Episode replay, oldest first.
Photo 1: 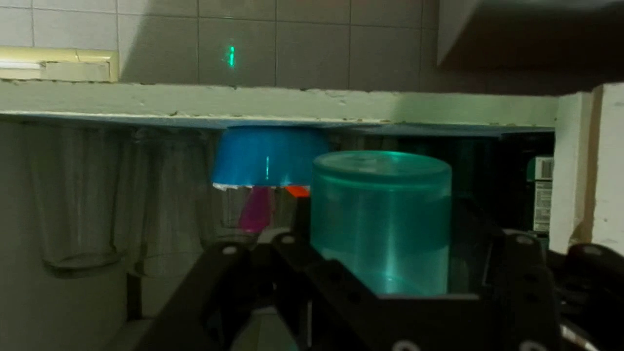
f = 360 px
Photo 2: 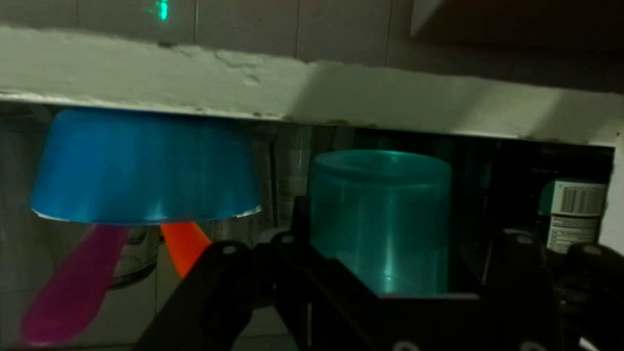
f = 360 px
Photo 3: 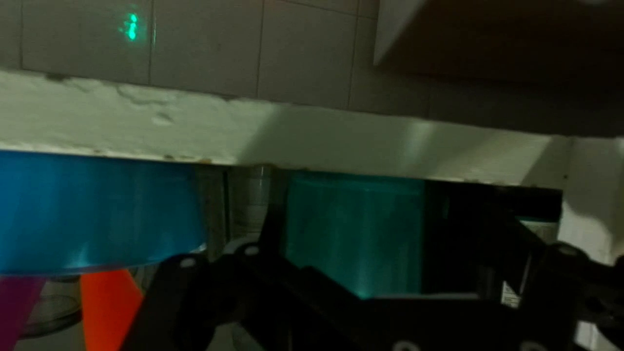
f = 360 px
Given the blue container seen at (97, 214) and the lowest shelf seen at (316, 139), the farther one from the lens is the blue container.
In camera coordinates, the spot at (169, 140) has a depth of 10.2 cm.
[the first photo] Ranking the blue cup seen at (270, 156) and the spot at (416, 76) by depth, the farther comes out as the spot at (416, 76).
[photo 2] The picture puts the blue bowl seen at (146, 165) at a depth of 15.6 cm.
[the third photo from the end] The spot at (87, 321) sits 41.6 cm from the camera.
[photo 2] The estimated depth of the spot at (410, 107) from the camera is 12.9 cm.
